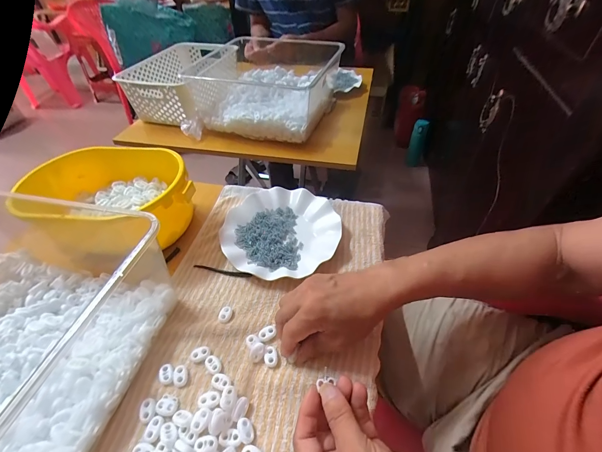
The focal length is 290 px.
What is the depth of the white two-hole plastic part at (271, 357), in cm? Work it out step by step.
Opposite edges: (271, 345), (271, 368)
Real span ≈ 2.6 cm
Span in pixels = 368 - 345 = 23 px
Depth = focal length * real span / span in pixels = 290 * 2.6 / 23 = 32.8 cm
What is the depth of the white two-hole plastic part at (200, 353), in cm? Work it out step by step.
Opposite edges: (190, 354), (210, 353)
Real span ≈ 2.3 cm
Span in pixels = sqrt((210 - 190)^2 + (354 - 353)^2) = 20 px
Depth = focal length * real span / span in pixels = 290 * 2.3 / 20 = 33.4 cm
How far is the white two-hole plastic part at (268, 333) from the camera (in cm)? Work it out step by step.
Opposite edges: (259, 339), (275, 328)
Real span ≈ 2.4 cm
Span in pixels = sqrt((275 - 259)^2 + (339 - 328)^2) = 19 px
Depth = focal length * real span / span in pixels = 290 * 2.4 / 19 = 36.6 cm
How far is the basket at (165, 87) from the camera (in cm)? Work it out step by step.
Opposite edges: (124, 94), (222, 45)
Real span ≈ 30.0 cm
Span in pixels = sqrt((222 - 124)^2 + (94 - 45)^2) = 110 px
Depth = focal length * real span / span in pixels = 290 * 30.0 / 110 = 79.1 cm
